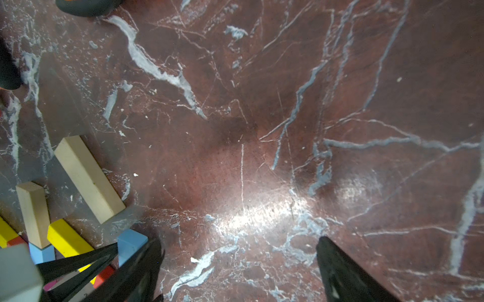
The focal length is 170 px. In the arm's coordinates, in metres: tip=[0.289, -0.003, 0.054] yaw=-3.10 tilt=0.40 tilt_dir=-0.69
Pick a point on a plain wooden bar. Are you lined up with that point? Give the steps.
Plain wooden bar: at (73, 154)
Where the gripper would land: (256, 203)
Error right in the image ≈ -0.189 m
Error up in the image ≈ 0.028 m
Image right, in the arm's axes = (cos(yaw), sin(yaw)) = (cos(-3.10), sin(-3.10)) = (-0.999, -0.042)
Image up, in the arm's axes = (-sin(yaw), cos(yaw)) = (0.042, -0.999)
Move = error right × image right + error up × image up = -0.189 × (-0.999, -0.042) + 0.028 × (0.042, -0.999) = (0.190, -0.020) m
Target = tip + move = (0.289, -0.003) + (0.190, -0.020) = (0.479, -0.023) m
Length of the move = √(0.190² + (-0.020)²) = 0.191 m
Lined up (within 0.02 m)? 0.191 ≥ 0.02, so no
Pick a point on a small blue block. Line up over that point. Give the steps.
Small blue block: at (131, 240)
Where the gripper would land: (256, 203)
Error right in the image ≈ -0.133 m
Error up in the image ≈ -0.059 m
Image right, in the arm's axes = (cos(yaw), sin(yaw)) = (cos(-3.10), sin(-3.10)) = (-0.999, -0.042)
Image up, in the arm's axes = (-sin(yaw), cos(yaw)) = (0.042, -0.999)
Move = error right × image right + error up × image up = -0.133 × (-0.999, -0.042) + (-0.059) × (0.042, -0.999) = (0.130, 0.065) m
Target = tip + move = (0.289, -0.003) + (0.130, 0.065) = (0.419, 0.062) m
Length of the move = √(0.130² + 0.065²) = 0.145 m
Lined up before the move (within 0.02 m)? 0.145 ≥ 0.02, so no
